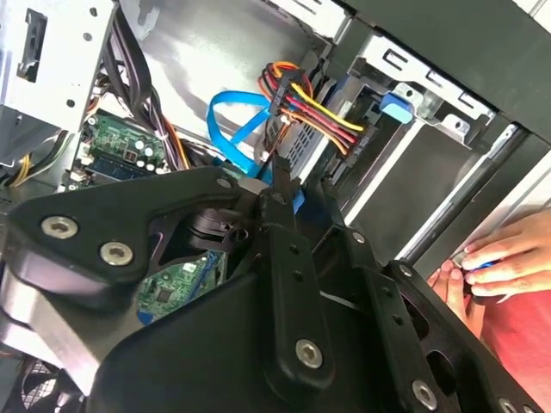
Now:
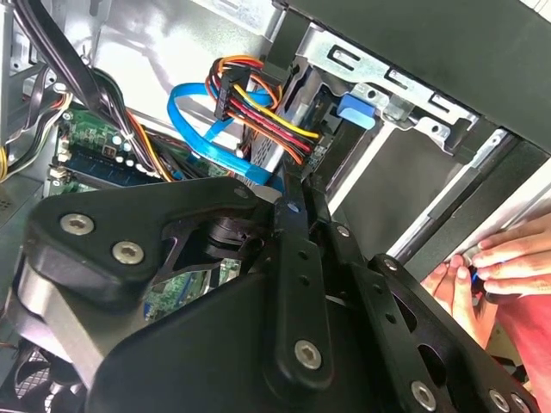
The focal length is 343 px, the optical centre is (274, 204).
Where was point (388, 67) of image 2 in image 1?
[429, 69]
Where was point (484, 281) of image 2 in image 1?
[471, 285]
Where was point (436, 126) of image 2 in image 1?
[459, 123]
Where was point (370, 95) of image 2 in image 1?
[408, 94]
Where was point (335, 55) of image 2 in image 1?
[388, 57]
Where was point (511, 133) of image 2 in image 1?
[521, 128]
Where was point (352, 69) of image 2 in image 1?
[401, 69]
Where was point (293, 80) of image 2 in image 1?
[324, 87]
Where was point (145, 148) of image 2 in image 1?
[176, 150]
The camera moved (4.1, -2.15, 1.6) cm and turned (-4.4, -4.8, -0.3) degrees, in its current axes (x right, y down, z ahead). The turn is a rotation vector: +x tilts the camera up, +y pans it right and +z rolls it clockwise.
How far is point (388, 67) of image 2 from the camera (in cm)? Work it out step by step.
Match in image 1: (429, 69)
Lens distortion: small
With the camera's turn undone = (429, 69) rotated by (4.4, 4.8, 0.3) degrees = (472, 32)
Shift in x = 472 - 388 = 84 px
Pixels from centre = 472 - 274 = 198 px
Depth = (focal length · move right - pixels from centre · move ahead) / shift = (343 · 4.1 - 198 · 1.6) / 84 = (1406.3 - 316.8) / 84 = 1089.5 / 84 = 13.0 cm
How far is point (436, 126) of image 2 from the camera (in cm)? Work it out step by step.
Match in image 1: (459, 123)
Lens distortion: small
With the camera's turn undone = (459, 123) rotated by (4.4, 4.8, 0.3) degrees = (503, 91)
Shift in x = 503 - 436 = 67 px
Pixels from centre = 503 - 274 = 229 px
Depth = (focal length · move right - pixels from centre · move ahead) / shift = (343 · 4.1 - 229 · 1.6) / 67 = (1406.3 - 366.4) / 67 = 1039.9 / 67 = 15.5 cm
